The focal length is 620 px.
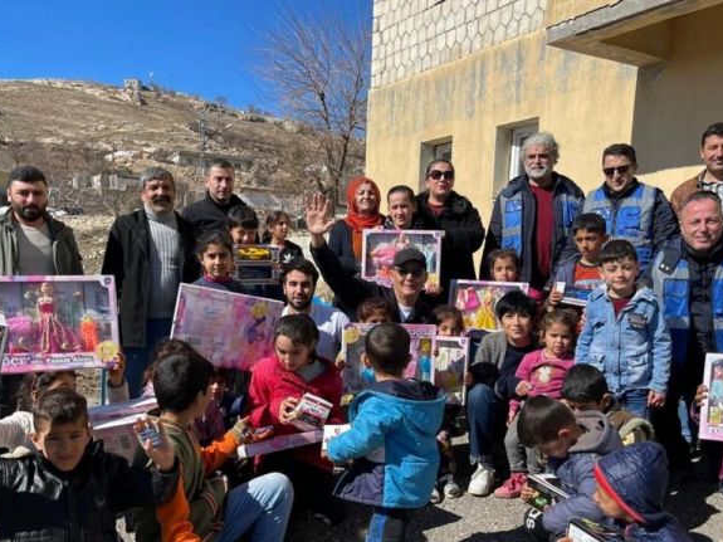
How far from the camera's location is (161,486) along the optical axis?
2.52 m

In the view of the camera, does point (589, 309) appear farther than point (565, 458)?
Yes

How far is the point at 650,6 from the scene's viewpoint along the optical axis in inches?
241

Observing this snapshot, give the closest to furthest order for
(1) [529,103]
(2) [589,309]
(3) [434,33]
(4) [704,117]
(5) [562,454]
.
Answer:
(5) [562,454]
(2) [589,309]
(4) [704,117]
(1) [529,103]
(3) [434,33]

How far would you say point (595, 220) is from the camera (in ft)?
14.5

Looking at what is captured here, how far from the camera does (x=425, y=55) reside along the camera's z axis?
11.8 m

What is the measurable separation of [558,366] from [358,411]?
1663 mm

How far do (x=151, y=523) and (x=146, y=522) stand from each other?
0.02 metres

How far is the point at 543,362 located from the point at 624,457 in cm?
145

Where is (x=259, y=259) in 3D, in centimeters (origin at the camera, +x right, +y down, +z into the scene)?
(-77, -9, 468)

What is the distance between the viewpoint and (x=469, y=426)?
4.33 meters

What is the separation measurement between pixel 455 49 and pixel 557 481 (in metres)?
9.38

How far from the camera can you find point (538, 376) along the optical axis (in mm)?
4145

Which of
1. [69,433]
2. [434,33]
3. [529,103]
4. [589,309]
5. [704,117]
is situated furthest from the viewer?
[434,33]

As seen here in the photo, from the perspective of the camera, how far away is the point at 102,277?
3741 mm

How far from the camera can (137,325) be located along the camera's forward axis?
14.7 ft

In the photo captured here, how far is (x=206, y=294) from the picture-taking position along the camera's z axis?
398cm

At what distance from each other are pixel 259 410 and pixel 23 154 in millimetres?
84619

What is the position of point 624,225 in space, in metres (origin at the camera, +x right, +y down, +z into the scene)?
(2.00, -0.34, 4.66)

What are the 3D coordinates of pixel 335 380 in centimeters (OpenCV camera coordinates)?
(-16, 68, 383)

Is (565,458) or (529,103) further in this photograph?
(529,103)

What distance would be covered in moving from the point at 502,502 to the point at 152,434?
261 cm

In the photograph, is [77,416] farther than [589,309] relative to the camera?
No
